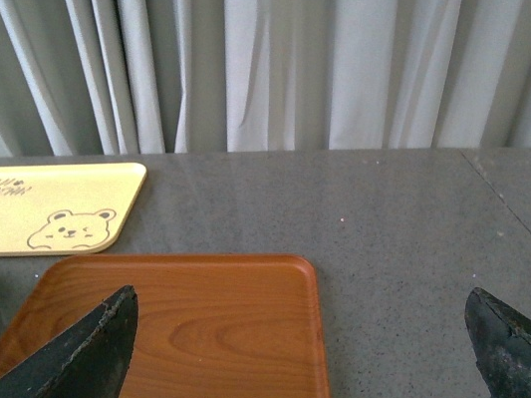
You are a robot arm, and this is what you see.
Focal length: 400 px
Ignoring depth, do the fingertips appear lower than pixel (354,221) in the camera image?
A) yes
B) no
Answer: A)
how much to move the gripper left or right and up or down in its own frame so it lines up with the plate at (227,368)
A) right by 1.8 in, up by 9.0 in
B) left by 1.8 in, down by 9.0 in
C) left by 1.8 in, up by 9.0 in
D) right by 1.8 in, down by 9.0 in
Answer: B)
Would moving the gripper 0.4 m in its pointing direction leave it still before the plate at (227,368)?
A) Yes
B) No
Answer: B)
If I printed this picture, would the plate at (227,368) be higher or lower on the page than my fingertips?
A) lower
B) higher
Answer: A)
